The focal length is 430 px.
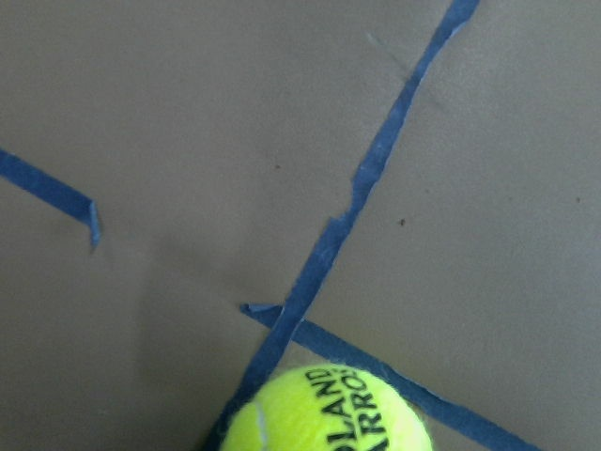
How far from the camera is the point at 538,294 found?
0.18 m

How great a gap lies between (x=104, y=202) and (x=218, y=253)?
50 millimetres

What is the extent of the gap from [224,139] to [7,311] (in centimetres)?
10.9

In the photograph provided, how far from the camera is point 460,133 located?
7.05 inches

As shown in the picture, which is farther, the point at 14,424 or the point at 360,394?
the point at 14,424

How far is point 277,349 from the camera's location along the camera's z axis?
0.17 m

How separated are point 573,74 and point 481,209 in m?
0.07

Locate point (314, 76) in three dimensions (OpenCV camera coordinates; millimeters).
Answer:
(5, -61, 179)

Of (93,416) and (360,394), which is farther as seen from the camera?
(93,416)

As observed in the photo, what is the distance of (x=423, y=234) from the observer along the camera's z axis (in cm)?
17.6

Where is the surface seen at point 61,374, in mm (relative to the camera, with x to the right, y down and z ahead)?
(-94, 59, 169)

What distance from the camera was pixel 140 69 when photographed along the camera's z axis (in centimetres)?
17.7

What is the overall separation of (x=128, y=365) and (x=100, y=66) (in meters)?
0.12

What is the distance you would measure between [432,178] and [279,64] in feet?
0.26

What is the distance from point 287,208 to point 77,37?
11.1 centimetres

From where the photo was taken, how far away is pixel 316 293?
174mm

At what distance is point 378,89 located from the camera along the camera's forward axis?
179 millimetres

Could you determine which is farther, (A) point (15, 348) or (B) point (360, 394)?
(A) point (15, 348)

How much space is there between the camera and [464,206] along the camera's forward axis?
0.582 feet

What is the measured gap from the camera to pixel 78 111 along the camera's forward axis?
0.576 ft

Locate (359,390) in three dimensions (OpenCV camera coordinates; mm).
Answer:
(17, 49, 129)
